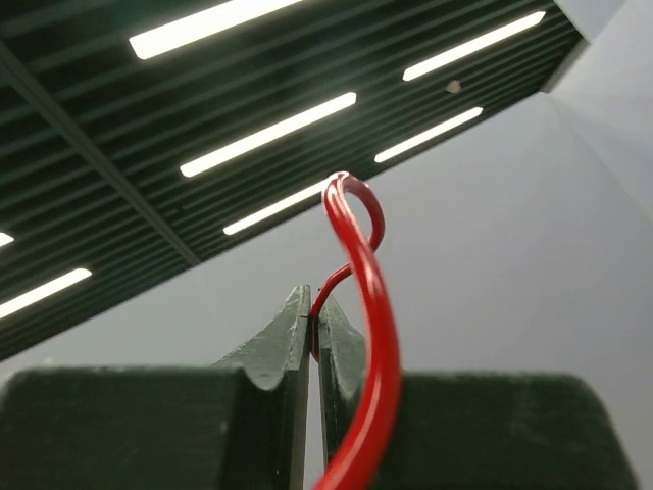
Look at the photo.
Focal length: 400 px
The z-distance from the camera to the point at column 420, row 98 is 3.11 m.
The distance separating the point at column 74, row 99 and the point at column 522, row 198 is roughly 1.85 m.
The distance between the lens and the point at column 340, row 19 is 2.10 m.
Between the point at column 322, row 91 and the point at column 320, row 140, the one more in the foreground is the point at column 322, row 91.
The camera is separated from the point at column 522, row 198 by 0.80 m.
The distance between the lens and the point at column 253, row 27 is 1.92 m.
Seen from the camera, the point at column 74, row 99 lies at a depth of 1.74 m.
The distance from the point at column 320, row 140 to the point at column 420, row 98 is 0.89 m.
